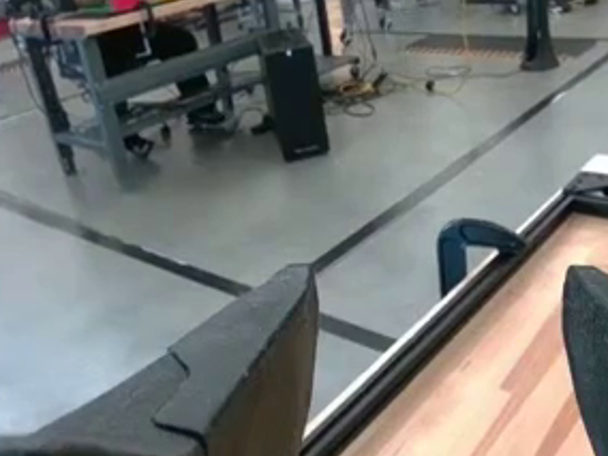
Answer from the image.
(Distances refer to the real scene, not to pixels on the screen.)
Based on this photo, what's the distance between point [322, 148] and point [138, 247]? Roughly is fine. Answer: Close to 110 cm.
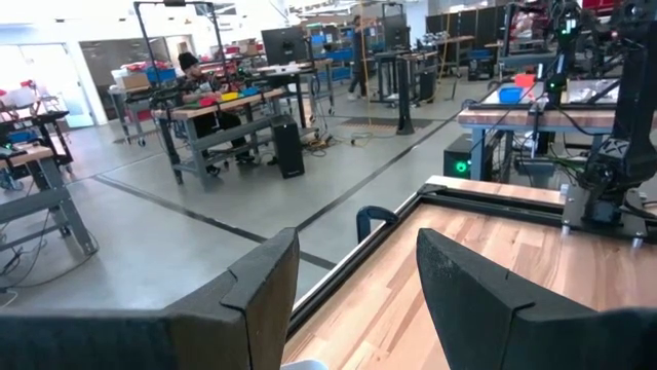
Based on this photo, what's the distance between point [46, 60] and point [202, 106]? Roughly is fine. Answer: Close to 403 cm.
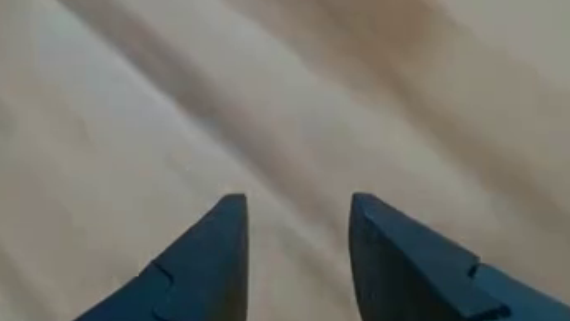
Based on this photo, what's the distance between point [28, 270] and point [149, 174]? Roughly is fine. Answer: Close to 6 cm.
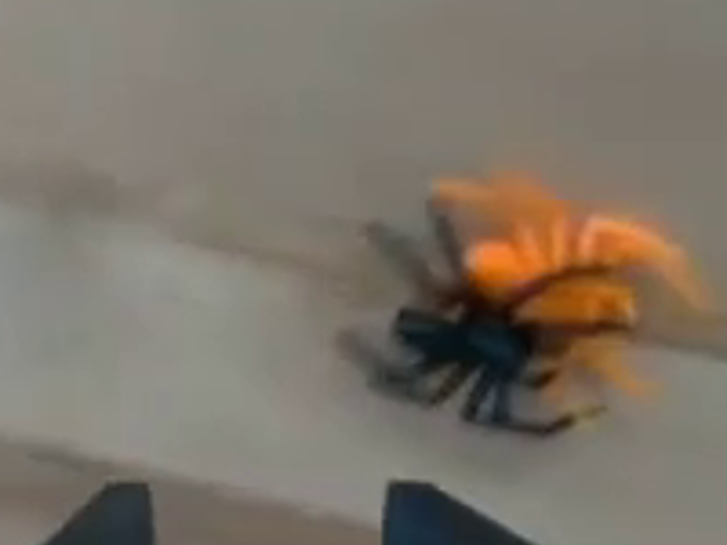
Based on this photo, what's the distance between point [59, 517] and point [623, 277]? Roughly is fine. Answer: Close to 9 cm.
